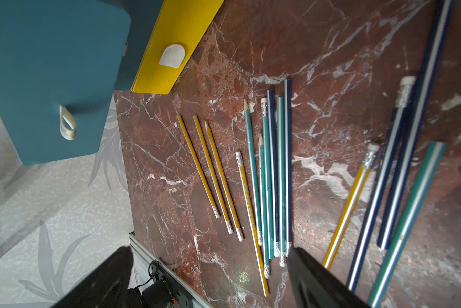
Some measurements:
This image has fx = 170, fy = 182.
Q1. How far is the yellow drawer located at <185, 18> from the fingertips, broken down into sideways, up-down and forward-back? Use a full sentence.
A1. Relative to the gripper's fingertips, the yellow drawer located at <185, 18> is positioned 3.3 cm left, 13.4 cm up and 20.6 cm forward.

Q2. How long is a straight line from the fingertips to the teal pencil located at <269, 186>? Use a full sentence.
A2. The teal pencil located at <269, 186> is located 13.8 cm from the end effector's fingertips.

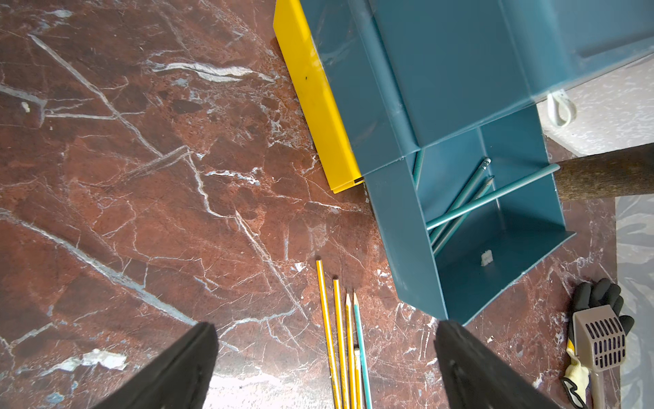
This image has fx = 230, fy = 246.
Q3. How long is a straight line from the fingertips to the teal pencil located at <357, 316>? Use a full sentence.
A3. The teal pencil located at <357, 316> is located 20.9 cm from the end effector's fingertips.

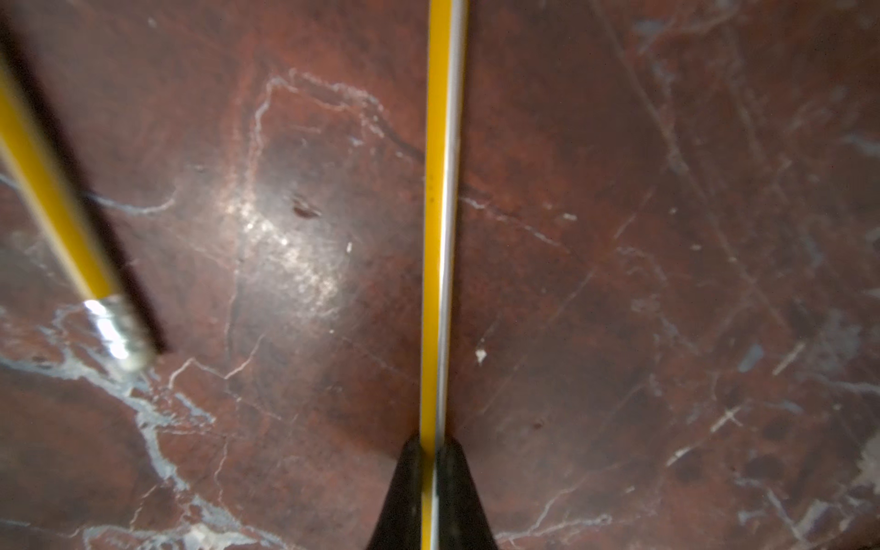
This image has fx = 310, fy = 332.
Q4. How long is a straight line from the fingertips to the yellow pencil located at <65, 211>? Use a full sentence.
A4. The yellow pencil located at <65, 211> is located 10.8 cm from the end effector's fingertips.

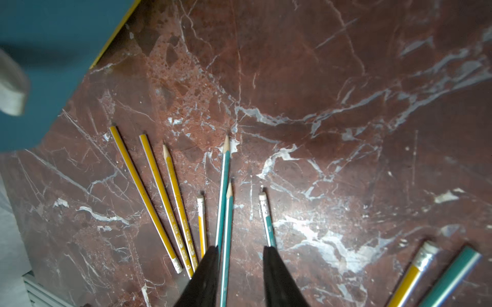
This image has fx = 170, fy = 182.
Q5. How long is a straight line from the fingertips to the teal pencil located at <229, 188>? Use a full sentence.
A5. The teal pencil located at <229, 188> is located 7.5 cm from the end effector's fingertips.

